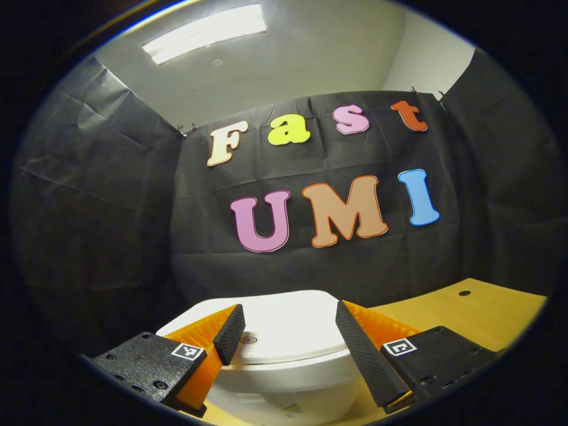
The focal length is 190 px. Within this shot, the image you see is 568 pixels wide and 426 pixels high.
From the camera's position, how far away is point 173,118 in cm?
191.1

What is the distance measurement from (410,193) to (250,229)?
0.767 metres

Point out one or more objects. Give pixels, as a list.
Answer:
- bin [294,378]
- closed lid [288,326]

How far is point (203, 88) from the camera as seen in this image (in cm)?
155.4

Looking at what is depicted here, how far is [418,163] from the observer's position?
2.276 ft

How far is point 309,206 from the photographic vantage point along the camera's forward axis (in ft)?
2.687

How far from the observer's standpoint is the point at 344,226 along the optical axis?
761 millimetres

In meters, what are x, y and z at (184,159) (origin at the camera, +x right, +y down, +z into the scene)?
(-0.658, -0.401, 1.065)

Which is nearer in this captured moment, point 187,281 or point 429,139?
point 429,139

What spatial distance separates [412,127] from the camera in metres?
0.726

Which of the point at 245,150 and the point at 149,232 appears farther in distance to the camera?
the point at 245,150

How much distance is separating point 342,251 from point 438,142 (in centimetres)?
83.4

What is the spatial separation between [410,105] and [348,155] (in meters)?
0.633

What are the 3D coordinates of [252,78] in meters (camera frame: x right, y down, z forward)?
(-0.360, -1.691, 1.541)

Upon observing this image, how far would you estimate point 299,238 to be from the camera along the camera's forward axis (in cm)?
81.0

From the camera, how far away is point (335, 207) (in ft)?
2.575

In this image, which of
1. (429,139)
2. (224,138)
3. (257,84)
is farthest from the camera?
(257,84)

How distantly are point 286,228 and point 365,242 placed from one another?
1.165 ft
